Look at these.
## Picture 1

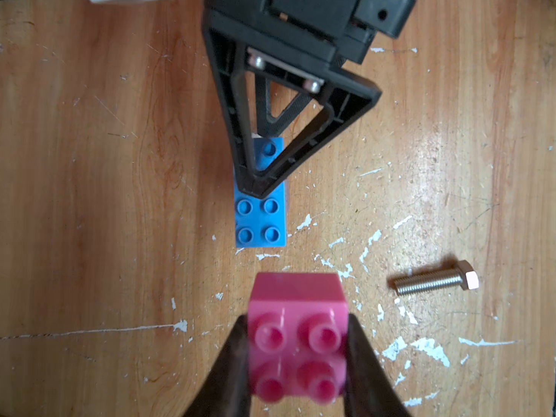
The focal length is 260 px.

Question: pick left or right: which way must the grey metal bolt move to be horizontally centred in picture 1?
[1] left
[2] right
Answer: 1

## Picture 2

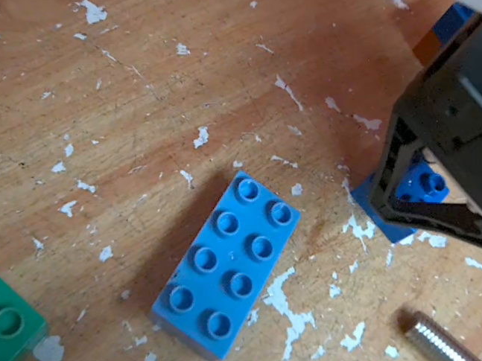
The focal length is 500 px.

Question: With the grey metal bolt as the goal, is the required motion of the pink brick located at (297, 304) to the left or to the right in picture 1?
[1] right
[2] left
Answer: 1

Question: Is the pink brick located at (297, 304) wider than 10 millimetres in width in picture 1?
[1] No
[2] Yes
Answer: 2

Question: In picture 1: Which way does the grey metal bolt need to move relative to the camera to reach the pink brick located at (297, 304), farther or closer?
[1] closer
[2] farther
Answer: 1

